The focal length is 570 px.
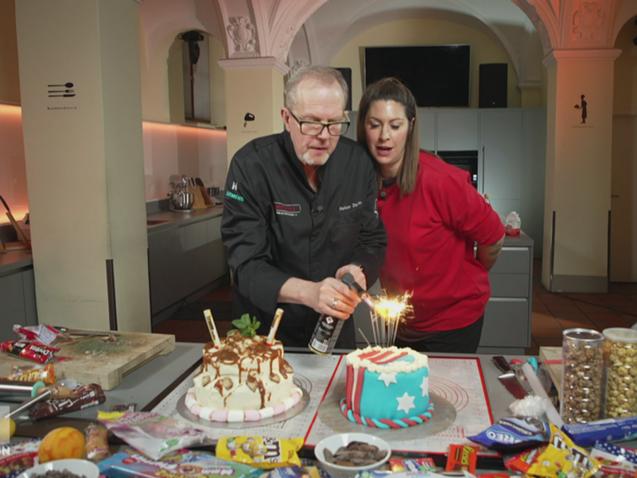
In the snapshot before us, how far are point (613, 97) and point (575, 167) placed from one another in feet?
5.12

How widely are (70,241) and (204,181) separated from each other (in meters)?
5.33

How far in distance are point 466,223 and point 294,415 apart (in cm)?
116

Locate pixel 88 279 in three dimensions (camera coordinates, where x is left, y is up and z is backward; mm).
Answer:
(1497, -264, -3737)

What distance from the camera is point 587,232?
22.4 ft

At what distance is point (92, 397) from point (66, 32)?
2.70m

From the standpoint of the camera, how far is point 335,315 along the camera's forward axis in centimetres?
165

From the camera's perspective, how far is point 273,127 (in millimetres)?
7396

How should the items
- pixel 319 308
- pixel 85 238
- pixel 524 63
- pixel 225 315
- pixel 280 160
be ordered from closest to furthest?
pixel 319 308
pixel 280 160
pixel 85 238
pixel 225 315
pixel 524 63

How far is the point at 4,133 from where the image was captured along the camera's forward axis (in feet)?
15.5

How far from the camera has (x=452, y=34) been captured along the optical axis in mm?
10188

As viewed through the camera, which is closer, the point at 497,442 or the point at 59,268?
the point at 497,442

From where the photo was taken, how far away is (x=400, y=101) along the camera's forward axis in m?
2.12

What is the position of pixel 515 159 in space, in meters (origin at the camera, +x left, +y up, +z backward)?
(-3.24, 1.30, -9.19)

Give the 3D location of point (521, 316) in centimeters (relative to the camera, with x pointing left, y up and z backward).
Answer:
(-162, -62, -447)

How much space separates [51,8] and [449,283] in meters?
2.95

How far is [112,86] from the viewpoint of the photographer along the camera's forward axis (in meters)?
3.66

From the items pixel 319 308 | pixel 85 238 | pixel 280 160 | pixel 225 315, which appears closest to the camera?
pixel 319 308

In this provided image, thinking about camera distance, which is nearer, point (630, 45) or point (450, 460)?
point (450, 460)

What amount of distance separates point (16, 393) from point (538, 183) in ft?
29.3

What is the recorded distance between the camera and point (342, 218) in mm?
2110

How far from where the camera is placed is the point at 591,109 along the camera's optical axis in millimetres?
6611
